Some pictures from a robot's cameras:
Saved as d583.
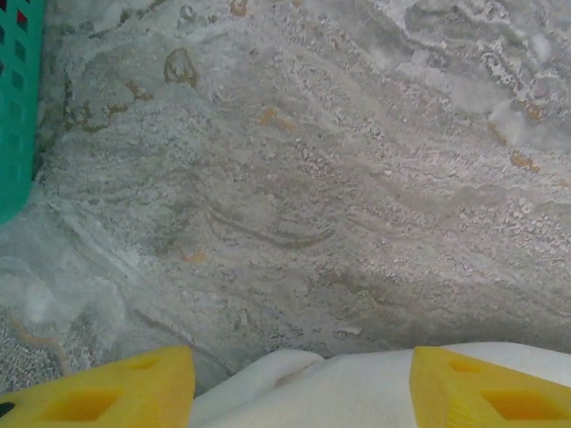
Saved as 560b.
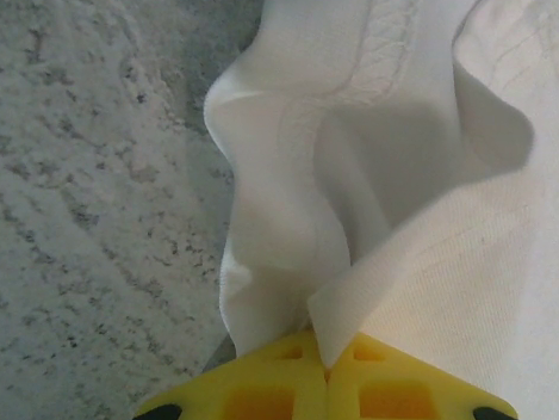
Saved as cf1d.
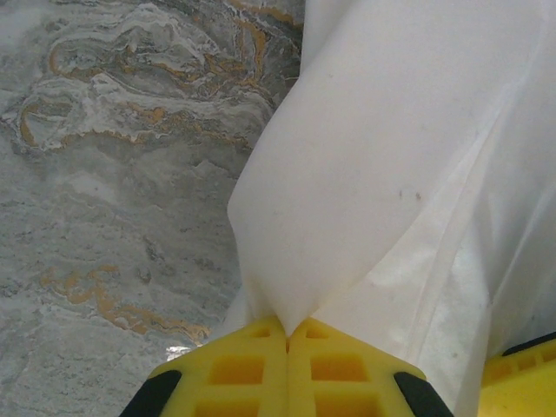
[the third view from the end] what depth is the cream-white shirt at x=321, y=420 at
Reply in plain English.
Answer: Estimated at 13.5 cm.
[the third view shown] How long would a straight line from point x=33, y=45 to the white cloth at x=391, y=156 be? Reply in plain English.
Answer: They're about 13.8 cm apart.
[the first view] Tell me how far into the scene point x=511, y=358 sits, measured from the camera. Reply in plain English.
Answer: Around 13.0 cm.
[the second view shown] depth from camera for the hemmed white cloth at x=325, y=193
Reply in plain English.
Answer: 8.8 cm, roughly.
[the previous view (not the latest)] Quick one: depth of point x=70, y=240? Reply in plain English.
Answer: Point x=70, y=240 sits about 7.1 cm away.
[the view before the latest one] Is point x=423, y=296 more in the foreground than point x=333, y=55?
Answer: No.
